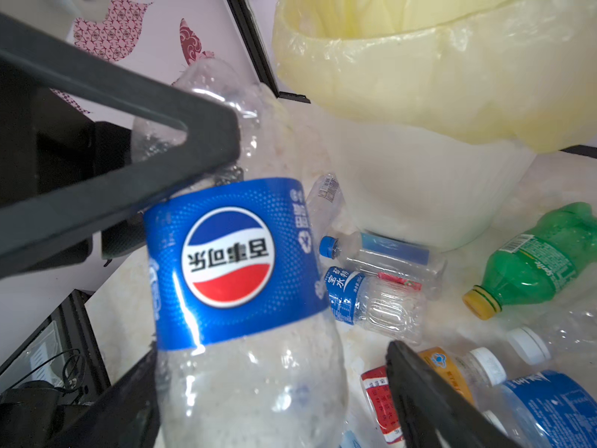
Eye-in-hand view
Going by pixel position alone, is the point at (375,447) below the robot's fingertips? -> Yes.
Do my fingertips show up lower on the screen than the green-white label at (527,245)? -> Yes.
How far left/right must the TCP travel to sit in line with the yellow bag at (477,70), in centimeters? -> About 11.3 centimeters to the right.
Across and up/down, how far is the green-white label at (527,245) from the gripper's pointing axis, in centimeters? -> Go 27.6 centimeters to the right and 6.5 centimeters down.
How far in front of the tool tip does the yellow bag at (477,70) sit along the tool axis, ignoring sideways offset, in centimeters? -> 9.4 centimeters along the approach axis.
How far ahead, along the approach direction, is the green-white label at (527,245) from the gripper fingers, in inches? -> Close to 6.5 inches.
